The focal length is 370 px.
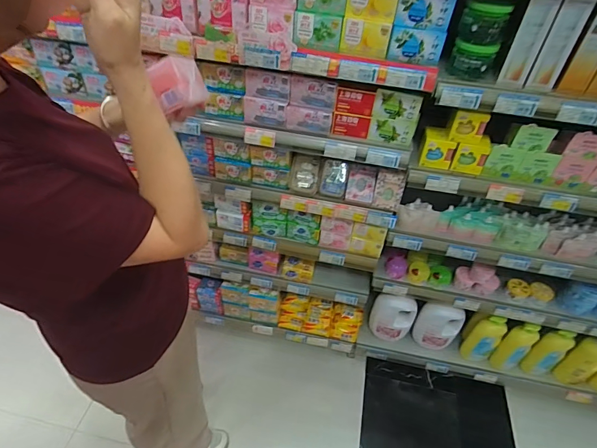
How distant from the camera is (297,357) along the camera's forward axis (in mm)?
1496

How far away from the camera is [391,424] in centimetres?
133.4

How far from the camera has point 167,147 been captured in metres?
0.42

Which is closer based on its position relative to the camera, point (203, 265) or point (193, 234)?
point (193, 234)

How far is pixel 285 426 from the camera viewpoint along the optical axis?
4.758ft

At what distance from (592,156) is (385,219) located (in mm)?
473

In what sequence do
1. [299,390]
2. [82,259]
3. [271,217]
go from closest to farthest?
[82,259] → [271,217] → [299,390]

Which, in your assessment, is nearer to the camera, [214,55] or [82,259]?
[82,259]

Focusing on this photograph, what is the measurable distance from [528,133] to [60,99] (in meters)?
1.14

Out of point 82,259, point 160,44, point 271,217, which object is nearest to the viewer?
point 82,259

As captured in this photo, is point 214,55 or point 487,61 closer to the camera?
point 487,61

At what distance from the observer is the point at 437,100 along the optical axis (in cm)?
77.8

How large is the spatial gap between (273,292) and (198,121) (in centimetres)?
66.9

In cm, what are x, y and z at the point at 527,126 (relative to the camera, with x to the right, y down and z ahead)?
(49.1, -20.8, 79.6)

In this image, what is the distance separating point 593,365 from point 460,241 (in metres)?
0.70

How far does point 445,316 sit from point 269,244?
672mm

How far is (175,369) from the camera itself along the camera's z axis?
2.488 feet

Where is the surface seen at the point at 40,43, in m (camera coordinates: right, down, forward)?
(-0.631, -0.442, 0.909)

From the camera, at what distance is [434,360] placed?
1.40 meters

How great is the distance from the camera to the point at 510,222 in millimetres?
1000

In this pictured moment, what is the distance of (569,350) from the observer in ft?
4.07

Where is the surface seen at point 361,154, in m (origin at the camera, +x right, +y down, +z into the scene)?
(0.153, -0.169, 0.901)

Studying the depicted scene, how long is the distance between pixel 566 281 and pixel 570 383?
19.19 inches
